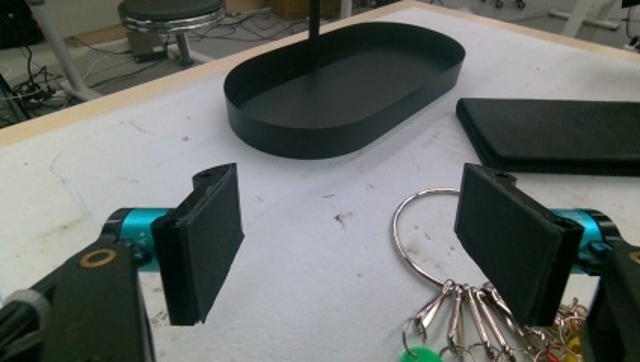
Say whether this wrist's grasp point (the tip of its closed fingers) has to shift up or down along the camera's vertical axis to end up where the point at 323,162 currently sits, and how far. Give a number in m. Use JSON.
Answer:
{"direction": "up", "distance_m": 0.021}

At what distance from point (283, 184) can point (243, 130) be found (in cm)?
6.2

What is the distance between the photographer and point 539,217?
0.239 ft

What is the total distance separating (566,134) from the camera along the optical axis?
27.0 cm

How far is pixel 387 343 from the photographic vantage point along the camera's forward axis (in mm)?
159

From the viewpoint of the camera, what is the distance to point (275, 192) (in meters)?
0.235

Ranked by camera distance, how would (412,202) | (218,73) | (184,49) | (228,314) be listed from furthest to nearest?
(184,49) → (218,73) → (412,202) → (228,314)

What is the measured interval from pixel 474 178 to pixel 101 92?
1905 millimetres

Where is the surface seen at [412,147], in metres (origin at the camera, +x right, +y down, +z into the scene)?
(0.081, -0.028, 0.281)

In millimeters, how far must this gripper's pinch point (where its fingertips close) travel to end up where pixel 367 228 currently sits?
106

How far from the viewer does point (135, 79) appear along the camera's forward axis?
170.4 centimetres

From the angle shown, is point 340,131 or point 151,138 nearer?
point 340,131

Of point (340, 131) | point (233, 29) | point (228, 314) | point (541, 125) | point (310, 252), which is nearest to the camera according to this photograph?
point (228, 314)

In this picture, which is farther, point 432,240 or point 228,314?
point 432,240

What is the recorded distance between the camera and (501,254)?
3.35 inches

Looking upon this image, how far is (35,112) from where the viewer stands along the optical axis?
1413 millimetres

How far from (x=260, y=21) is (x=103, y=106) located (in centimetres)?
235.9

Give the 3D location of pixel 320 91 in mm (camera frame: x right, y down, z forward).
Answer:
(2, -95, 351)

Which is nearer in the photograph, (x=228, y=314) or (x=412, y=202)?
(x=228, y=314)

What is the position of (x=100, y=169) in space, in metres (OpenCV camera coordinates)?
(-0.168, -0.008, 0.250)

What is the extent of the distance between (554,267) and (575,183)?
0.773 ft

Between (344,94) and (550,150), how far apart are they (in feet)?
0.630

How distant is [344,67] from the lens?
400mm

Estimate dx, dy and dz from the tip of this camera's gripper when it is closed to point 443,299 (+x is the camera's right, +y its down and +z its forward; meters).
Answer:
(0.055, 0.057, 0.061)

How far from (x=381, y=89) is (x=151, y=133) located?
0.768 feet

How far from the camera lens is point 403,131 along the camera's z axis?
29.8 cm

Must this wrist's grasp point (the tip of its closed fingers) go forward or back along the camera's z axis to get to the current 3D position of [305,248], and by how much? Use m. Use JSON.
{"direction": "forward", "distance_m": 0.088}
